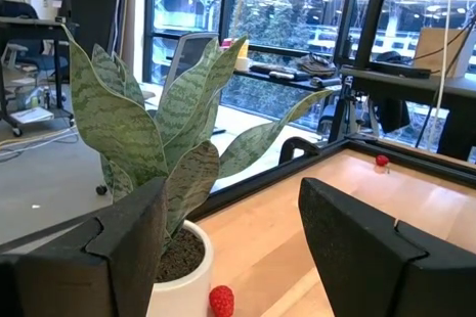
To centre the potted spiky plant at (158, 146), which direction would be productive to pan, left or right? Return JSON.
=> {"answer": "left"}
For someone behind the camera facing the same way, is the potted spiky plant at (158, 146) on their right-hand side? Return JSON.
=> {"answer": "no"}
